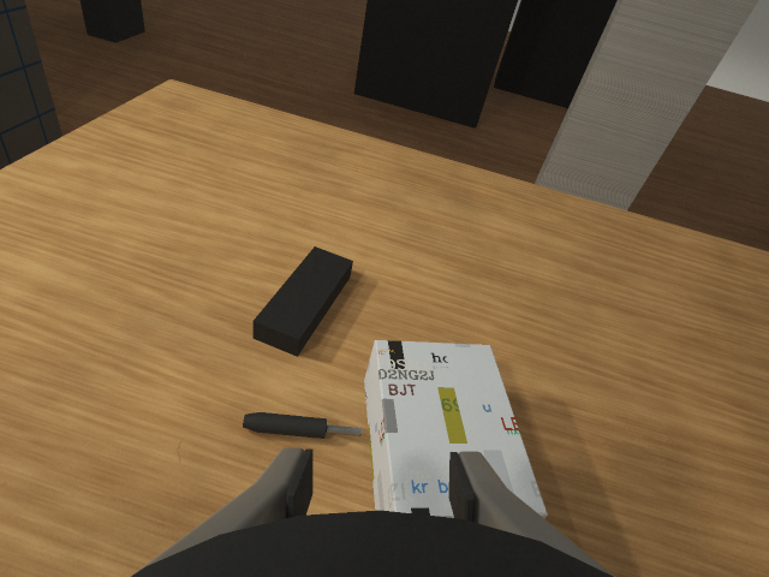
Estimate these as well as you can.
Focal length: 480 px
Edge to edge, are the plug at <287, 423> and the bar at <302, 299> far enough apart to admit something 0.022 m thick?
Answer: Yes.
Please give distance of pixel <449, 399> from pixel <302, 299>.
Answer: About 0.110 m.
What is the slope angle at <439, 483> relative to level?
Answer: About 0°.
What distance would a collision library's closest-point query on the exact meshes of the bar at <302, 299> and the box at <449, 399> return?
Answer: About 0.040 m.
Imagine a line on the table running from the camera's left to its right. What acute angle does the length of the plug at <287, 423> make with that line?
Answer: About 0°.
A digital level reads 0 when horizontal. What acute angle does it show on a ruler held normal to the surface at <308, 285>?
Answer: About 90°.
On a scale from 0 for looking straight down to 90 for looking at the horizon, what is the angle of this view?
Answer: About 48°.
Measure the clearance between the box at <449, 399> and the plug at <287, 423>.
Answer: About 0.004 m.
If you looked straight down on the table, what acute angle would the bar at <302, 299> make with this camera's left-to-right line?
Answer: About 70°.
